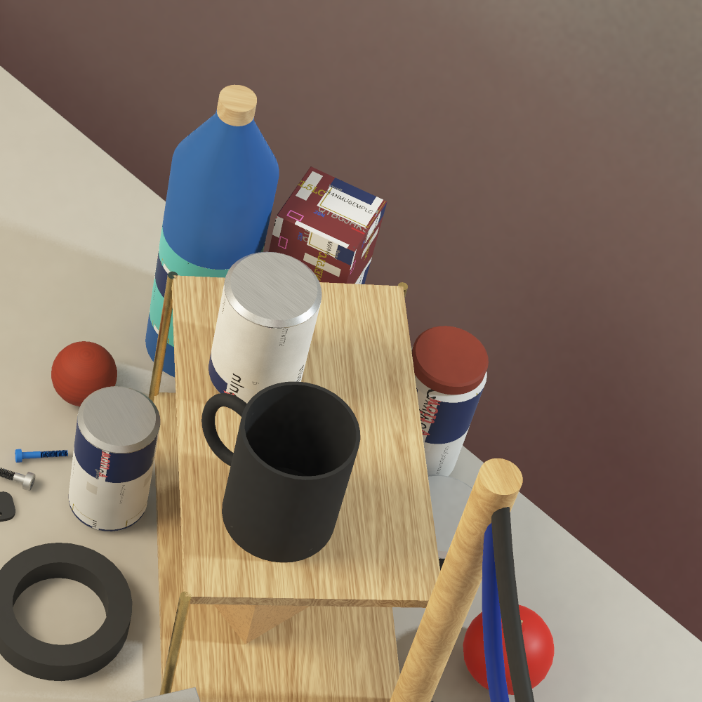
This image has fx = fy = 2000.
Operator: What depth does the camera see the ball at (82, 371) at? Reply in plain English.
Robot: 1.70 m or so.
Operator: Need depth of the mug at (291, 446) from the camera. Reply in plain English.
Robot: I'd say 1.51 m.
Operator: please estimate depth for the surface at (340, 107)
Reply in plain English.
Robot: Approximately 2.15 m.
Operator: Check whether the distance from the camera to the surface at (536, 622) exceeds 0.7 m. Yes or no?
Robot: Yes
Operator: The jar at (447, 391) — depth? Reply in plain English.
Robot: Looks like 1.65 m.
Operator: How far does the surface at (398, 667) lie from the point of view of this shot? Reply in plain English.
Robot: 1.63 m.
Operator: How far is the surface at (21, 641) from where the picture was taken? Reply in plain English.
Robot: Its depth is about 1.57 m.
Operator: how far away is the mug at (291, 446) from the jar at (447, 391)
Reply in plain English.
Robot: Around 0.19 m.
